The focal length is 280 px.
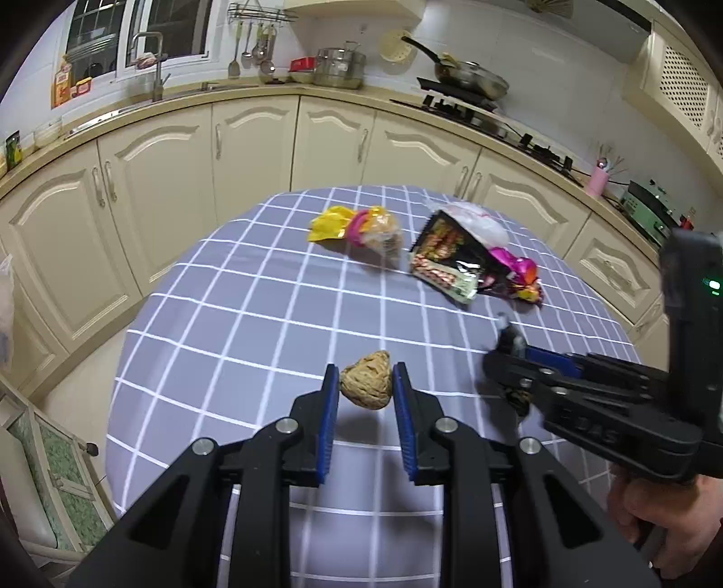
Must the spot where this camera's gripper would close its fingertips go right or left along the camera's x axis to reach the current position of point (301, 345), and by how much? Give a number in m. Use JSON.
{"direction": "left", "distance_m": 0.040}

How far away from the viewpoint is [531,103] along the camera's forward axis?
2.857ft

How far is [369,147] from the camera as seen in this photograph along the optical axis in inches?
36.91

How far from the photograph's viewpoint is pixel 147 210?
710 mm

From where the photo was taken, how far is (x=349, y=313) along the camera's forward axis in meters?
0.202

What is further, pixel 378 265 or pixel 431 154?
pixel 431 154

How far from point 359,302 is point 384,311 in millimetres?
20

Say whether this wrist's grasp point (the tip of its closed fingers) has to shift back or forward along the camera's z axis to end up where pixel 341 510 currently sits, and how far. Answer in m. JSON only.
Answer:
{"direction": "back", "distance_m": 0.021}

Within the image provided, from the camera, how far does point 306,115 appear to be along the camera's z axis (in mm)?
993

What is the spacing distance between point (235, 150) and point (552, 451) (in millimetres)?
1203

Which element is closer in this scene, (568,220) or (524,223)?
(568,220)

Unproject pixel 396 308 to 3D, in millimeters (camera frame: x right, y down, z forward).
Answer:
(26, 5, 214)

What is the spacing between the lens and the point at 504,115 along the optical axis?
98.9 centimetres

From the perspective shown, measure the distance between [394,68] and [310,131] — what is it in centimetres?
68.6

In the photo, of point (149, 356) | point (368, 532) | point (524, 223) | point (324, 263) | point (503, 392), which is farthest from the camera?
point (524, 223)

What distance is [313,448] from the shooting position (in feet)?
0.238

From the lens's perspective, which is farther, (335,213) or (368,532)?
(335,213)

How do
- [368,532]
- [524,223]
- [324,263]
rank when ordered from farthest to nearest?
[524,223]
[324,263]
[368,532]

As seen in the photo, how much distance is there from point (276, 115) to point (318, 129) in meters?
0.196

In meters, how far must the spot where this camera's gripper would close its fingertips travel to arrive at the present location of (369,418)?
0.037

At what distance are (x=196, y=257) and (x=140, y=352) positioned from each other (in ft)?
0.332

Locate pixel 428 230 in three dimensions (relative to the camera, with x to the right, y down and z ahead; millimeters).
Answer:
(62, -68, 255)

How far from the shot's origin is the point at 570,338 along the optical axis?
232 mm

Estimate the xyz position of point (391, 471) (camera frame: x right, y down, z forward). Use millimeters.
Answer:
(15, 91, 129)

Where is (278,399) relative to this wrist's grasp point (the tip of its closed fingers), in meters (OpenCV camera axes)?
(-0.048, 0.020, 0.016)

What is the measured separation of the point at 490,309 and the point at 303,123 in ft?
3.882

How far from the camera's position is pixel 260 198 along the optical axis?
1159 millimetres
